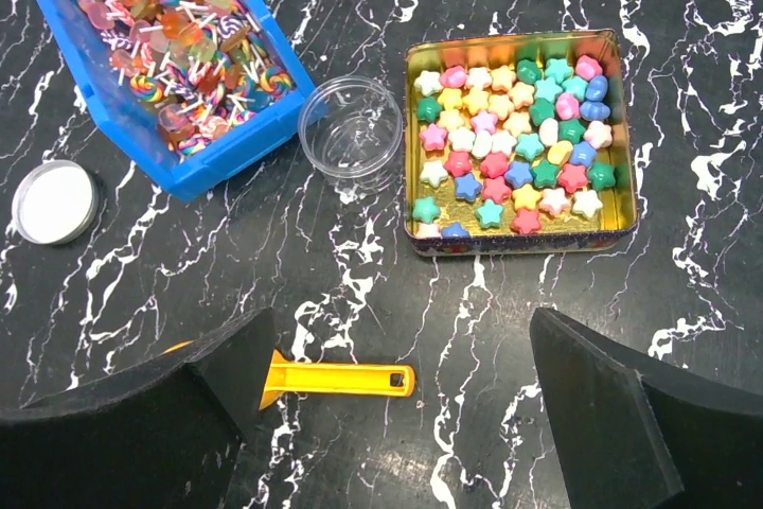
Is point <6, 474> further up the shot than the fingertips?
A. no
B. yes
A
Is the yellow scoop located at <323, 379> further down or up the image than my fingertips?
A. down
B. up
A
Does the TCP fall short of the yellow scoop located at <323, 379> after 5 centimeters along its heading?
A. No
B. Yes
B
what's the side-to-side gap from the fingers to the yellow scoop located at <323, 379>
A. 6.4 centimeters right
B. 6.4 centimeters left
B
